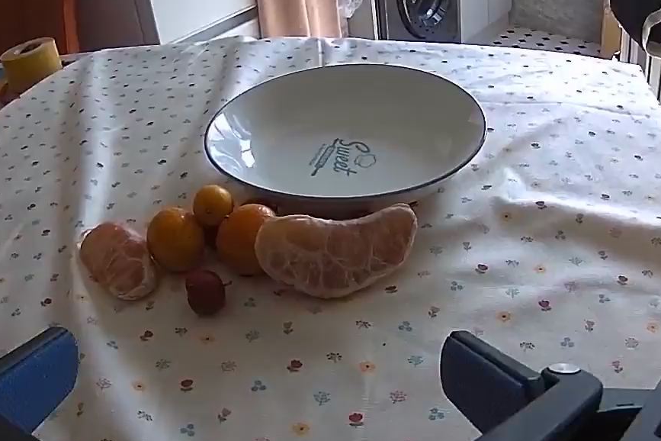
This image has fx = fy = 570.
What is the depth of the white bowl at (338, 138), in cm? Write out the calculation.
True size ≈ 20.1 cm
Edge pixels: (209, 160), (483, 114)
Size in pixels = √((483 − 209)² + (160 − 114)²) = 278 px
Distance = focal length × true size ÷ size in pixels = 570 × 20.1 ÷ 278 = 41.2 cm
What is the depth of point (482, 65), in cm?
54.9
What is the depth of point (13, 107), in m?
0.62
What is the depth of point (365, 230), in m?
0.31
